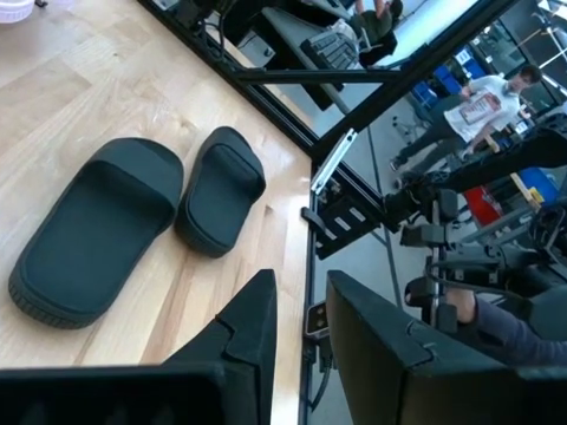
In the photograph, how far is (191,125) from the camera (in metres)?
0.569

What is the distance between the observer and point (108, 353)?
29.8 centimetres

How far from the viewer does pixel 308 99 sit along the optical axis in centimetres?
102.0

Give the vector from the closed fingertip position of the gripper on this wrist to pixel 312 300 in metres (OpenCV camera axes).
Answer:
(0.035, 0.105, 0.435)

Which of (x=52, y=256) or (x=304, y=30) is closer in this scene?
(x=52, y=256)

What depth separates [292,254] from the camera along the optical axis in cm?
57.3

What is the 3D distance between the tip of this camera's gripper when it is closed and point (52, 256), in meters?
0.246

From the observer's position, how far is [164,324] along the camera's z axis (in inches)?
13.84

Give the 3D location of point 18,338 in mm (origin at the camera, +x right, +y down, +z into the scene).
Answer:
(-188, 89, 259)

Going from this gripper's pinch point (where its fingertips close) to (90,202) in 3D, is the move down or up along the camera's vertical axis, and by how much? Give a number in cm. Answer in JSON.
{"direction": "up", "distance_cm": 2.9}

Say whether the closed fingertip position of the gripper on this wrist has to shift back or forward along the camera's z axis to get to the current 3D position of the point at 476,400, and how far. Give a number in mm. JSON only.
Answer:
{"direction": "back", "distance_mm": 66}

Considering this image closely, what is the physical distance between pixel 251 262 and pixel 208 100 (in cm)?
30.9

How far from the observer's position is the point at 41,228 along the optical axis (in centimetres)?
28.8

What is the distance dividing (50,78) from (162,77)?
0.195 metres

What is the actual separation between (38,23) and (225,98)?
314 mm

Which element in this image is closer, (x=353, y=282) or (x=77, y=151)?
(x=353, y=282)

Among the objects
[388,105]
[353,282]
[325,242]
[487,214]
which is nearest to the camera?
[353,282]

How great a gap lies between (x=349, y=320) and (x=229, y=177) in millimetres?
422

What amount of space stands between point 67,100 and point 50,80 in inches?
1.16

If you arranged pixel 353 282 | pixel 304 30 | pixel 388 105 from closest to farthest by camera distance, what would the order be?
pixel 353 282, pixel 388 105, pixel 304 30

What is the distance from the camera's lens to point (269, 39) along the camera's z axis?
1.005m

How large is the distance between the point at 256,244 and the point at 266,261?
0.026 meters

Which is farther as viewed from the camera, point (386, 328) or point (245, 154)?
point (245, 154)

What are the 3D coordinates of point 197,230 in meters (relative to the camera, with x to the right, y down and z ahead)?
(-0.092, 0.020, 0.404)

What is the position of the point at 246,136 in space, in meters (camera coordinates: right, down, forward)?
(-0.066, -0.134, 0.675)

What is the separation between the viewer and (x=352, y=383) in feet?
0.275

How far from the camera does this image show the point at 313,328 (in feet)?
1.567
